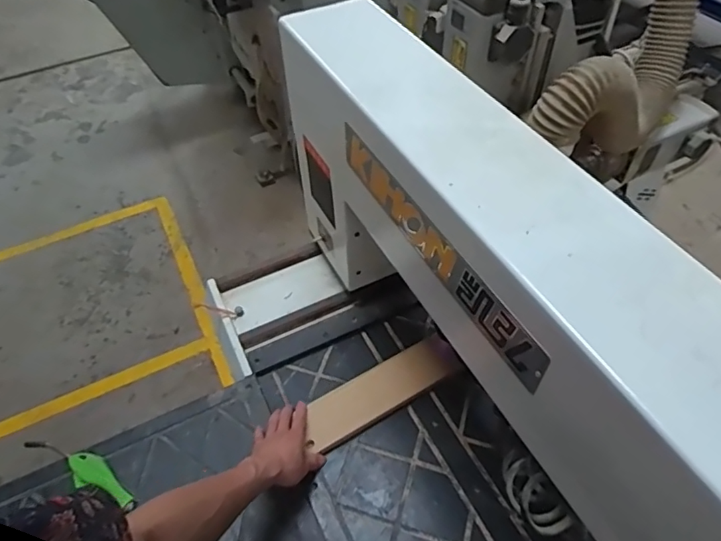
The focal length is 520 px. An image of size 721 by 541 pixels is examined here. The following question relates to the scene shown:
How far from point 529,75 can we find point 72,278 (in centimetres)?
190.4

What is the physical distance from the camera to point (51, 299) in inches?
79.17

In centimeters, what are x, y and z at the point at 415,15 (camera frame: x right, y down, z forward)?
(10.0, -46.5, 94.8)

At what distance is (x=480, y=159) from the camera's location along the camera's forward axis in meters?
0.540

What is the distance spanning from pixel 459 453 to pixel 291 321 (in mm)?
386

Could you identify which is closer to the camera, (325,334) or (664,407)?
(664,407)

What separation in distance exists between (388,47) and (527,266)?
0.399 m

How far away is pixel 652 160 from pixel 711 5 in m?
1.683

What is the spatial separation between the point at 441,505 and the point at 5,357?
174.7cm

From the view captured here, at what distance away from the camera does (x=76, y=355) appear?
1879 millimetres

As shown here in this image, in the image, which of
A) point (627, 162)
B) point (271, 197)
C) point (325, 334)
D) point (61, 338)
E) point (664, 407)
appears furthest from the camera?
point (271, 197)

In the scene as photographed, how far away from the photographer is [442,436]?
84.4 cm

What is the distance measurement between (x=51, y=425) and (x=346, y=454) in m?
1.378

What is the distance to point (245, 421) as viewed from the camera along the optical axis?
881 millimetres

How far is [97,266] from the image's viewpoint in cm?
212.3

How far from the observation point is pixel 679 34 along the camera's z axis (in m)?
0.992

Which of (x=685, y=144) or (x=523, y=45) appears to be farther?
(x=685, y=144)

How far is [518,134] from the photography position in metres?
0.562

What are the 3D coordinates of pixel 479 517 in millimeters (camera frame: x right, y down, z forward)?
(175, 364, 766)

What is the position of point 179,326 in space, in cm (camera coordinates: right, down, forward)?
(-67.8, 20.9, 194.3)

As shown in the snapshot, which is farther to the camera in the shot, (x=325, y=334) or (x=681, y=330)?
(x=325, y=334)

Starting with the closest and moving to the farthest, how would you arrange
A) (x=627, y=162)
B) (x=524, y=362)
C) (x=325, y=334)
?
(x=524, y=362), (x=325, y=334), (x=627, y=162)

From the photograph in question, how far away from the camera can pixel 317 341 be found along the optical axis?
953 millimetres
